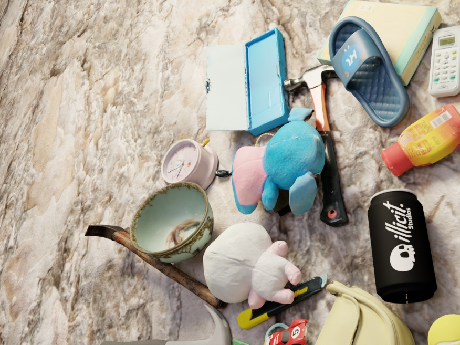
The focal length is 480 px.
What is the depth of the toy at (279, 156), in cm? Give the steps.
Endpoints: (296, 107), (295, 214)
Actual span: about 18.5 cm
Apparent span = sqrt((296 - 295)^2 + (214 - 107)^2) = 107 px
Depth = focal length * actual span / apparent span = 480 * 18.5 / 107 = 83.0 cm
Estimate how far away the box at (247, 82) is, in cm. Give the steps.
Endpoints: (259, 36), (258, 135)
Actual span: about 21.0 cm
Apparent span = sqrt((259 - 258)^2 + (135 - 36)^2) = 99 px
Depth = focal length * actual span / apparent span = 480 * 21.0 / 99 = 101.8 cm
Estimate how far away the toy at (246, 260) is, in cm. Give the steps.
Endpoints: (203, 271), (300, 271)
Actual span: about 15.9 cm
Apparent span = 300 - 203 = 97 px
Depth = focal length * actual span / apparent span = 480 * 15.9 / 97 = 78.7 cm
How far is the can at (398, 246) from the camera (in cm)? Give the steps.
Endpoints: (392, 189), (409, 303)
Actual span: about 16.3 cm
Apparent span = sqrt((409 - 392)^2 + (303 - 189)^2) = 115 px
Depth = focal length * actual span / apparent span = 480 * 16.3 / 115 = 68.0 cm
